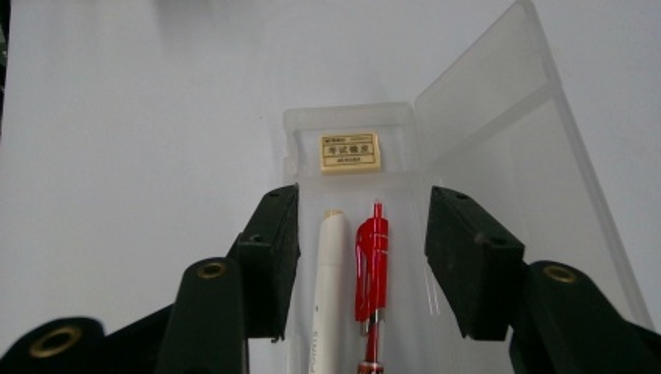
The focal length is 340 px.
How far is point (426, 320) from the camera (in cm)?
16.4
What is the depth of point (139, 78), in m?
0.224
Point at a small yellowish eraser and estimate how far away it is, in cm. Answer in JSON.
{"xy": [349, 153], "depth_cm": 18.2}
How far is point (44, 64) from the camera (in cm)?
23.2
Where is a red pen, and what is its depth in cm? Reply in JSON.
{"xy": [373, 229], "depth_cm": 16.9}
